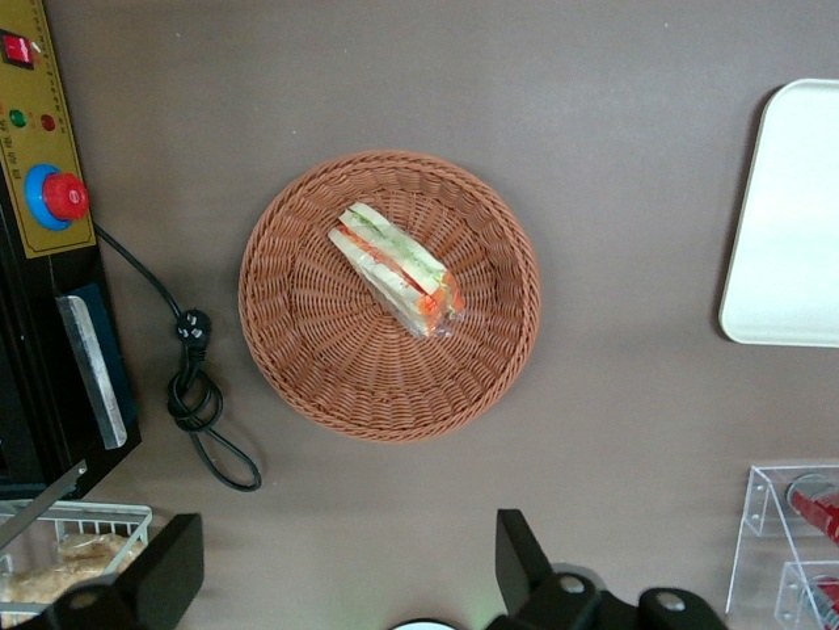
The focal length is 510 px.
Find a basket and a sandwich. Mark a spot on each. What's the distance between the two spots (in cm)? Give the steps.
Basket: at (321, 374), depth ≈ 54.7 cm
Sandwich: at (397, 271), depth ≈ 43.7 cm
Offset in the image plane ≈ 13.3 cm
Depth offset = 54.7 − 43.7 = 11.0 cm
Straight-line distance = √(offset in the image plane² + depth offset²) = √(13.3² + 11.0²) = 17.3 cm
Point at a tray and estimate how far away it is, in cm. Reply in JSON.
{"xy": [792, 223], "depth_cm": 52.6}
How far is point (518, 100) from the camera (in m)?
0.497
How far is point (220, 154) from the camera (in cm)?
51.1
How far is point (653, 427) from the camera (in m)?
0.590
